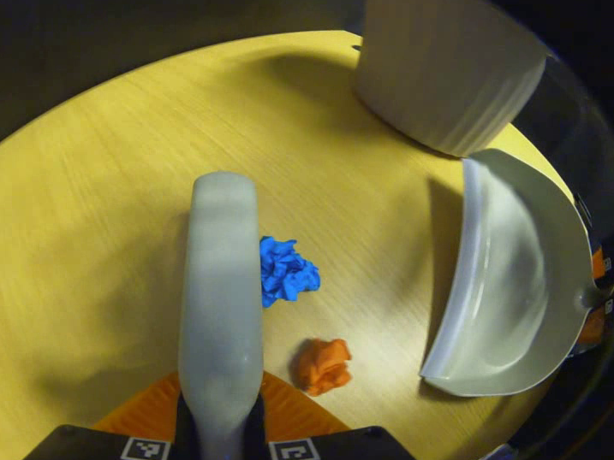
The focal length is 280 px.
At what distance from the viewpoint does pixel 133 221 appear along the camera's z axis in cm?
16.3

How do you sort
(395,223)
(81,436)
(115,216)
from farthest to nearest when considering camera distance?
(395,223) > (115,216) > (81,436)

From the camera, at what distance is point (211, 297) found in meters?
0.103

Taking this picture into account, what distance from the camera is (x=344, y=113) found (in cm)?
28.4

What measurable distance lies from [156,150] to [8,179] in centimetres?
17.1

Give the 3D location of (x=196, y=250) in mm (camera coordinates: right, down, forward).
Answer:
(-48, 10, 113)

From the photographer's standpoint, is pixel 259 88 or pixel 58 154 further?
pixel 259 88

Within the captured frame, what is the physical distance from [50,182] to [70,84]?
19.1 centimetres

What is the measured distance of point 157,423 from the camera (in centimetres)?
6.6

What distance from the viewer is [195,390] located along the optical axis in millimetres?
85

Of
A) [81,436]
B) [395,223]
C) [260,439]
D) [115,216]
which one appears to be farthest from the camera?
[395,223]

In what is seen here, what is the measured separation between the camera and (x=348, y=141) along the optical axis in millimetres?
258

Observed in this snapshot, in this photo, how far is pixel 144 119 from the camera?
0.214m

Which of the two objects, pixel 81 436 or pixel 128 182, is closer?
pixel 81 436

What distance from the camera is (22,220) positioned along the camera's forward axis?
0.442 feet

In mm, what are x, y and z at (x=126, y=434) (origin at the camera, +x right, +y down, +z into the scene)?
(-55, 83, 54)

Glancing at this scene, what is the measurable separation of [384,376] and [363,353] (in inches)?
1.13

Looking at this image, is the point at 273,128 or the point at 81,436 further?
the point at 273,128

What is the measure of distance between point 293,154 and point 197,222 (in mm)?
135

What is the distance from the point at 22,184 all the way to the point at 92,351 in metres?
0.198

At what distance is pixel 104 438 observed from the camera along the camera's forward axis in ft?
0.141

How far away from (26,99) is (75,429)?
388mm

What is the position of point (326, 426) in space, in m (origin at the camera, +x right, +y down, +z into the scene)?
(0.016, 0.084, 0.082)
